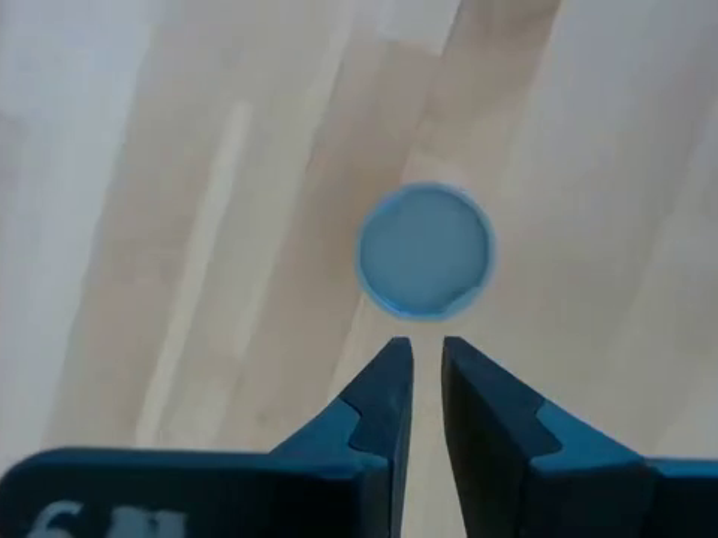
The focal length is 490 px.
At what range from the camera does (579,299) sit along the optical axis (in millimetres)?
256

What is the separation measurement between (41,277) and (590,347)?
296mm

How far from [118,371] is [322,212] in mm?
140

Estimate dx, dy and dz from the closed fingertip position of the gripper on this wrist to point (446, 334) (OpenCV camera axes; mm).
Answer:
(33, 15, 151)

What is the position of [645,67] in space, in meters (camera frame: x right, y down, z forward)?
(0.146, -0.103, 0.240)

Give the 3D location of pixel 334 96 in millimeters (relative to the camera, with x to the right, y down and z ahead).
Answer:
(-12, -87, 245)

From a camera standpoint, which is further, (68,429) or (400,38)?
(68,429)

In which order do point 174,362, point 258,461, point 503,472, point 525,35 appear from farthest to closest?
point 174,362, point 525,35, point 503,472, point 258,461

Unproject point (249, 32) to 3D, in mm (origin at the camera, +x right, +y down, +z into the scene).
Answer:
(-54, -117, 242)

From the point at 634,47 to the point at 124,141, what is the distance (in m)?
0.263

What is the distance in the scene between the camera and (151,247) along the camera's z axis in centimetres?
25.7

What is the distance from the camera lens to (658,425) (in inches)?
10.40

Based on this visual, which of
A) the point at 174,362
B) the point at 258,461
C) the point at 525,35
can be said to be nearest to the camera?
the point at 258,461

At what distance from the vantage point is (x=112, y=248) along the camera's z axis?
0.844ft

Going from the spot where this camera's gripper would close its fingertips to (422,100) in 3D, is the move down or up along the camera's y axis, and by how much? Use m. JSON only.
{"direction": "up", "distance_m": 0.105}

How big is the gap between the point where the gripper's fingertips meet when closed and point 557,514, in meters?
0.059

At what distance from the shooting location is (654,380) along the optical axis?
0.261 m

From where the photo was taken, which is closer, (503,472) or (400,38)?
(503,472)

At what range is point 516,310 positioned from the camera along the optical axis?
0.844ft

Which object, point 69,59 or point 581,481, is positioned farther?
point 69,59

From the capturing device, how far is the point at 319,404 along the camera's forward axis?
267 mm

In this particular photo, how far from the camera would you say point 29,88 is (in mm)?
247

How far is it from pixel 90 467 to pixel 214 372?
0.241 meters

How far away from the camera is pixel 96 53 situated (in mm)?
245

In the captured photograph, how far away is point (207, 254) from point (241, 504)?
0.233 m

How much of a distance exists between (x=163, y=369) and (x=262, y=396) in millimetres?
55

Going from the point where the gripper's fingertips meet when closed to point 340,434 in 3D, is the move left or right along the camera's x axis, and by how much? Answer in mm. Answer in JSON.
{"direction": "left", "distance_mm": 17}
